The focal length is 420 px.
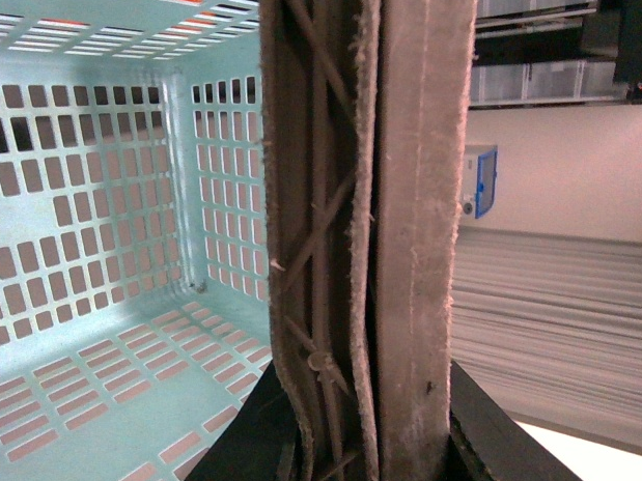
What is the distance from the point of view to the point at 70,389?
0.28m

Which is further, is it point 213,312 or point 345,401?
point 213,312

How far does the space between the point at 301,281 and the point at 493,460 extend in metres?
0.04

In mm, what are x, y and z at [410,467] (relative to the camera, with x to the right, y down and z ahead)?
(15, 38, 68)

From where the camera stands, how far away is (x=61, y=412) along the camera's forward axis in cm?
26.7

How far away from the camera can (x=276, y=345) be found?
73 millimetres

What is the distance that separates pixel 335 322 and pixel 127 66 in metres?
0.30

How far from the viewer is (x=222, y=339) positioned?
33.9 cm

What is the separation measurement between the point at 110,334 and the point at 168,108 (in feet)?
0.63

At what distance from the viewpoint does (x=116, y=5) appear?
0.19 m

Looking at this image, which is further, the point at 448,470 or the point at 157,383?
the point at 157,383

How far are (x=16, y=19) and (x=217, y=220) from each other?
19.1 cm

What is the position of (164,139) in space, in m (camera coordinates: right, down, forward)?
(-0.129, -0.084, 0.340)

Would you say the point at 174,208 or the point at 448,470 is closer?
the point at 448,470

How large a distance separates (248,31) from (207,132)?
0.10 meters

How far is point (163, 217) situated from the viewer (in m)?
0.36

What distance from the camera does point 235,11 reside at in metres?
0.21

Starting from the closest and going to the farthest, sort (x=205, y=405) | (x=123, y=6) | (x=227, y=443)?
(x=227, y=443), (x=123, y=6), (x=205, y=405)

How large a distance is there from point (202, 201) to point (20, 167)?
133mm

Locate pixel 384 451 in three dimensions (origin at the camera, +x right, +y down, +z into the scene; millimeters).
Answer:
(10, 35, 68)

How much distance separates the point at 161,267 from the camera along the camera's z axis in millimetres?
365

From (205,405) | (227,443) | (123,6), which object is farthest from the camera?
(205,405)

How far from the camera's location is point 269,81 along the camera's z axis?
2.70 inches
